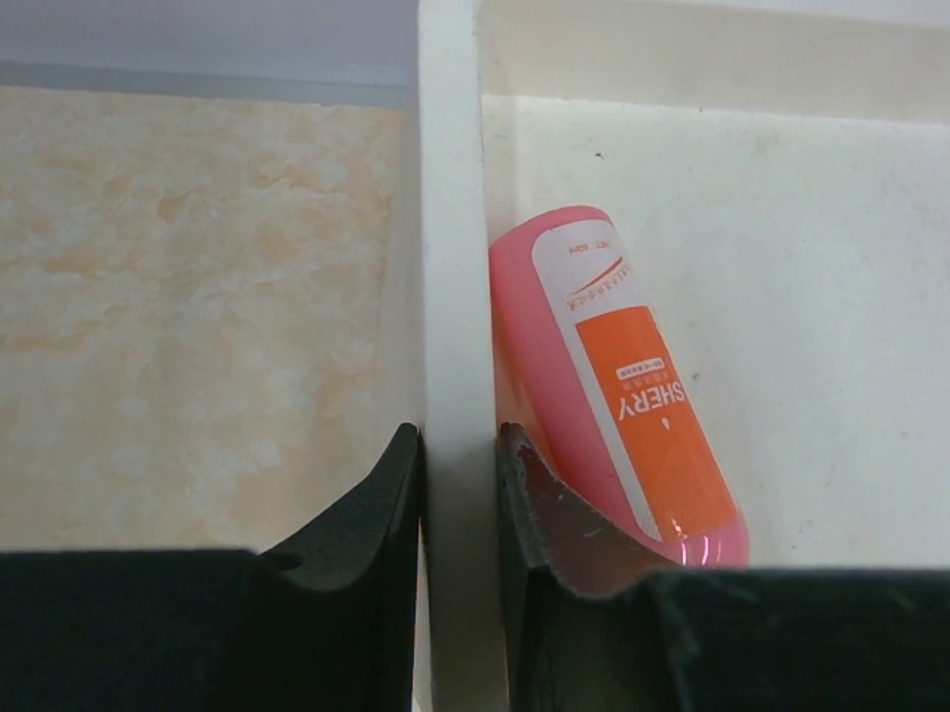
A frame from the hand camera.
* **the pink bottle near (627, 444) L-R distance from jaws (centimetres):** right 3.1
